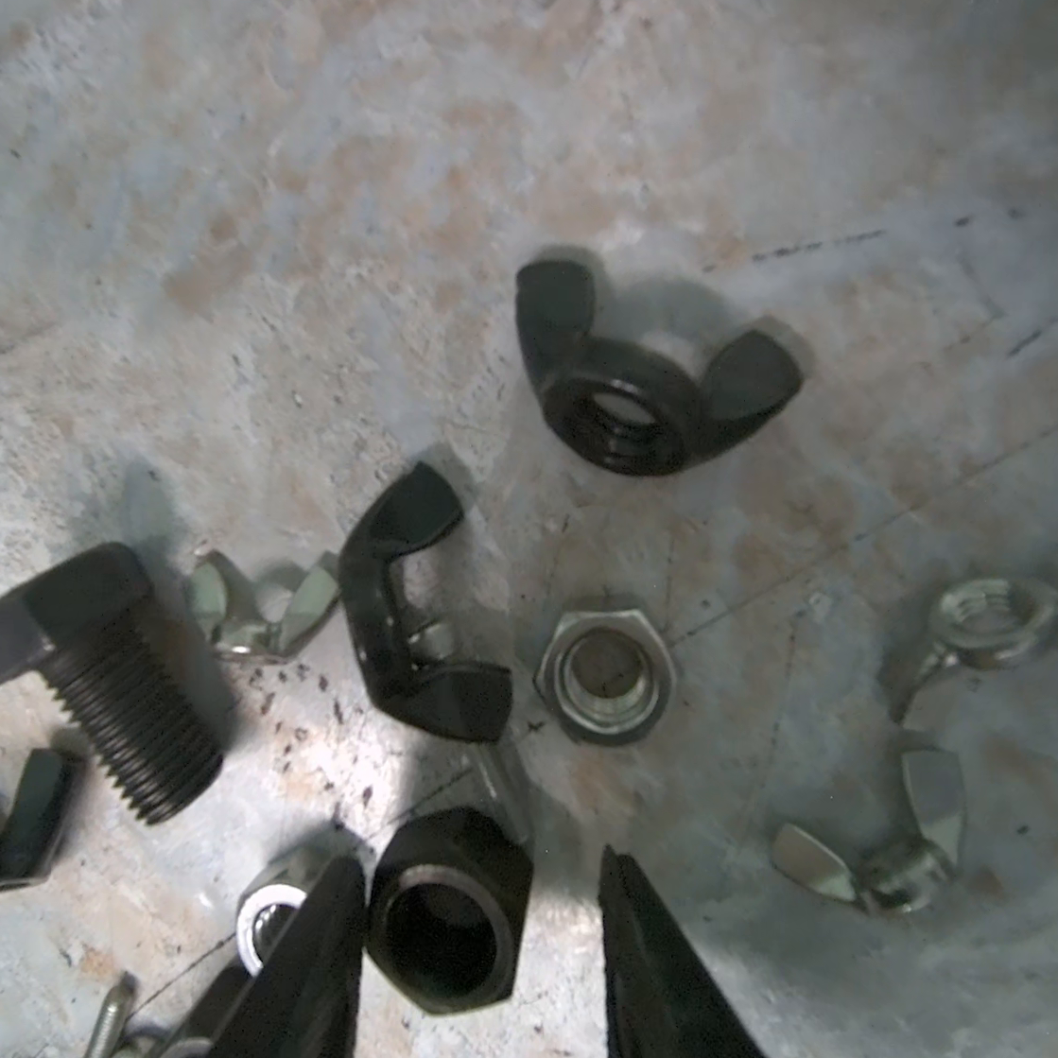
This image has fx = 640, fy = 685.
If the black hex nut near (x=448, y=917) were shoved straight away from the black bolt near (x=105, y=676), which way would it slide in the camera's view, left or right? Right.
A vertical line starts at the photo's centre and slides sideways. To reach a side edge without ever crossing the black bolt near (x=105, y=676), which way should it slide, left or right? Right.
